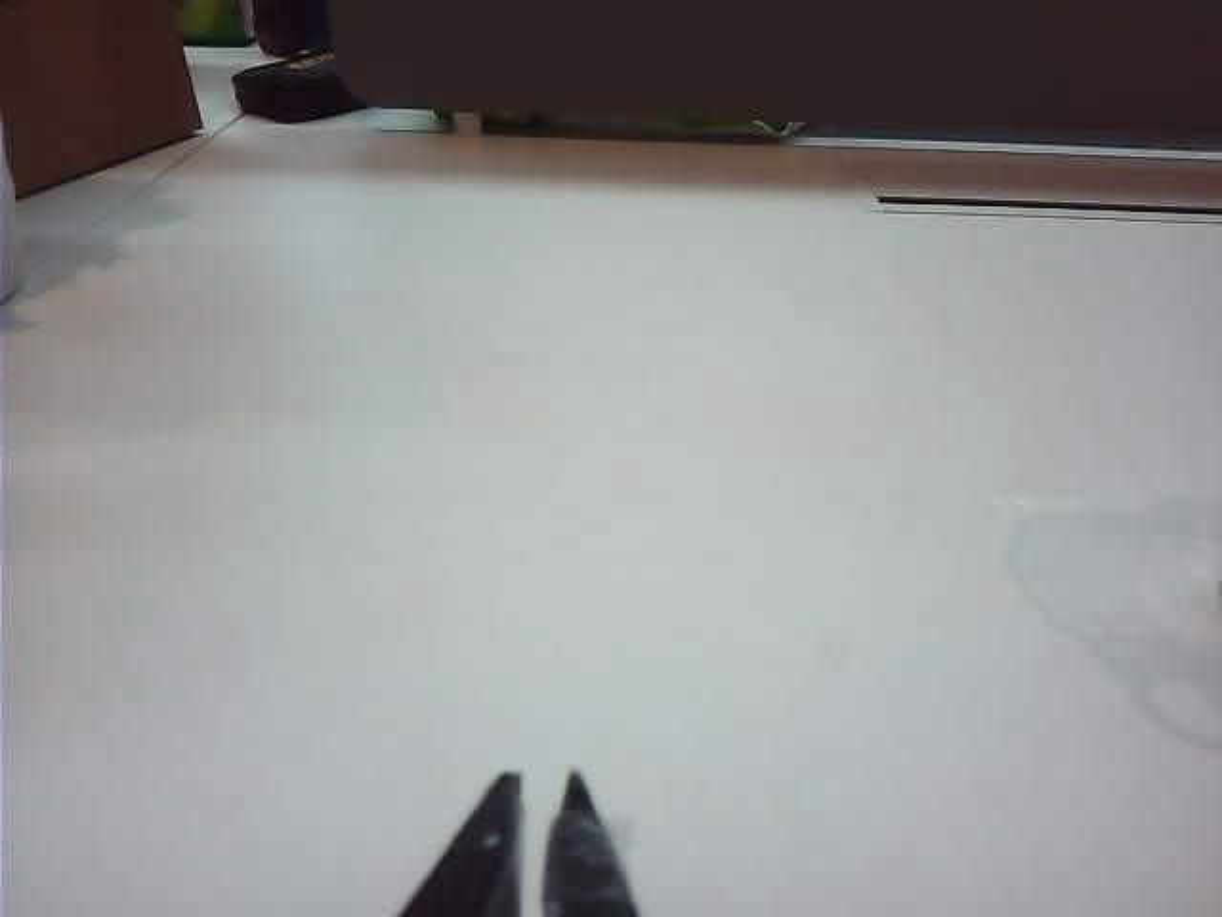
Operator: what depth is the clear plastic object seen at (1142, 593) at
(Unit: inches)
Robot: around 12.1 in
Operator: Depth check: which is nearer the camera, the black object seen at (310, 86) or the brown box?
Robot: the brown box
